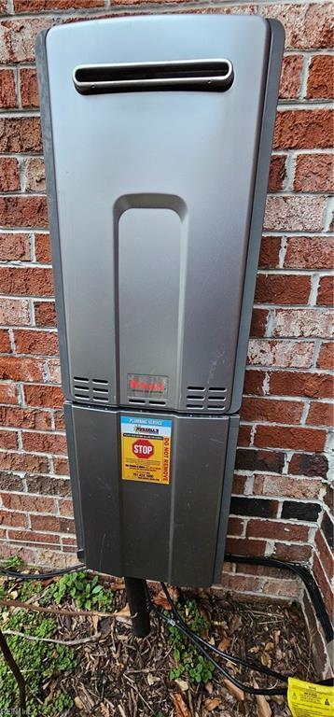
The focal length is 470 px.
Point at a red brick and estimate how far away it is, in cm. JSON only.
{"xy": [289, 438], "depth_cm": 130.5}
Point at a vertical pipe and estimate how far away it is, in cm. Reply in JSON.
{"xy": [138, 606], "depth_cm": 132.3}
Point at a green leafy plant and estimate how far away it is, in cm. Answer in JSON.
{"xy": [187, 649], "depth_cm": 139.6}
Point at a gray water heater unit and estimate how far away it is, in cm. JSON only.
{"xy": [154, 271], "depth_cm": 89.2}
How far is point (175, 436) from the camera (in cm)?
100.5
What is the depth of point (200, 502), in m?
1.061
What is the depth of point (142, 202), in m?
0.866
